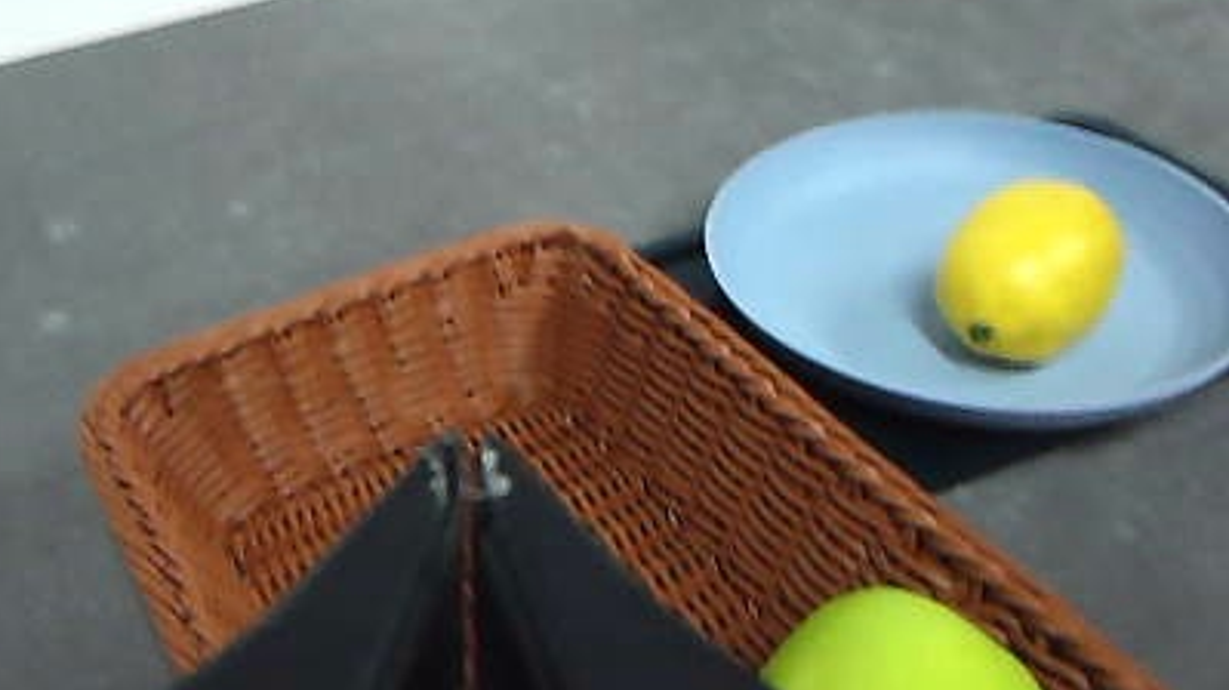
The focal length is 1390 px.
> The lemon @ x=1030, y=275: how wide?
The lemon @ x=1030, y=275 has a width of 7.3 centimetres.
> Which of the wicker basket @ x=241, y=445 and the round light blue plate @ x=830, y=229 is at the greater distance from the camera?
As for the wicker basket @ x=241, y=445 and the round light blue plate @ x=830, y=229, the farther away is the round light blue plate.
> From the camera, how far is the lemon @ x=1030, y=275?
The lemon @ x=1030, y=275 is at a depth of 48.1 centimetres.
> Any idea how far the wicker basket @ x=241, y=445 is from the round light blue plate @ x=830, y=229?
The real-world distance between the wicker basket @ x=241, y=445 and the round light blue plate @ x=830, y=229 is approximately 26.0 centimetres.
